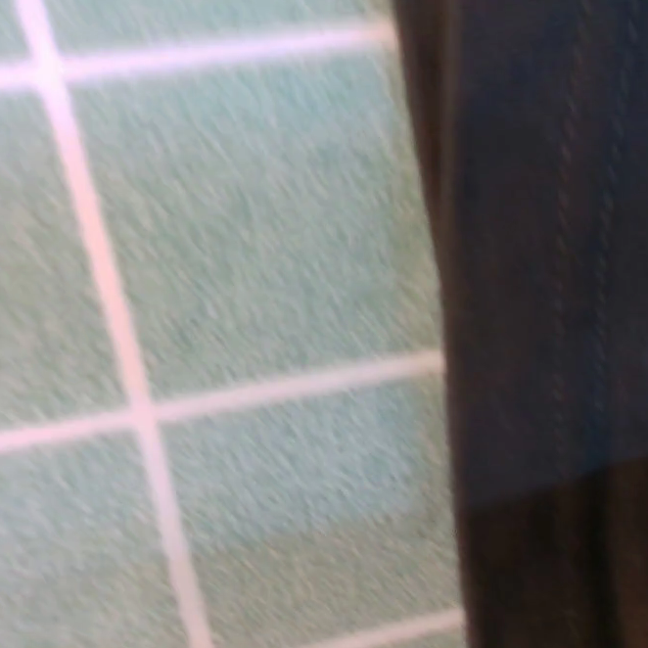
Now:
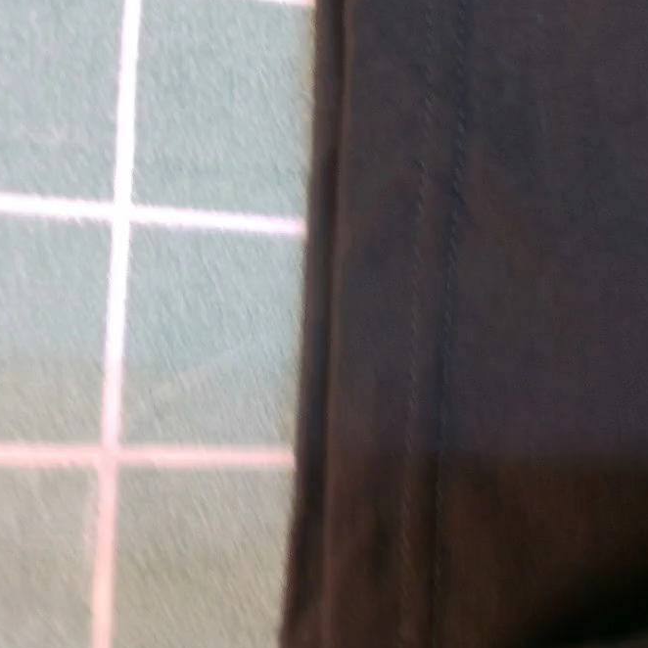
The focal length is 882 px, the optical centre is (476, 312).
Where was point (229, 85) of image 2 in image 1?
out of view
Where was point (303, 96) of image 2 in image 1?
out of view
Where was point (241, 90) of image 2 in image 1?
out of view
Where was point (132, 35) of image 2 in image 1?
out of view
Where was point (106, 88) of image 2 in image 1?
out of view
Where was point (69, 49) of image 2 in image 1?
out of view
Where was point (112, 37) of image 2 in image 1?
out of view
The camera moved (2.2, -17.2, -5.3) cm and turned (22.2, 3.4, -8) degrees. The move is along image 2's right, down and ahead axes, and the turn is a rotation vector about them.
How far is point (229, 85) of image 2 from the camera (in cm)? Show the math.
In image 1: out of view, so can't triangulate
Depth: about 15.0 cm
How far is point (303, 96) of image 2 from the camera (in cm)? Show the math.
In image 1: out of view, so can't triangulate
Depth: about 15.3 cm
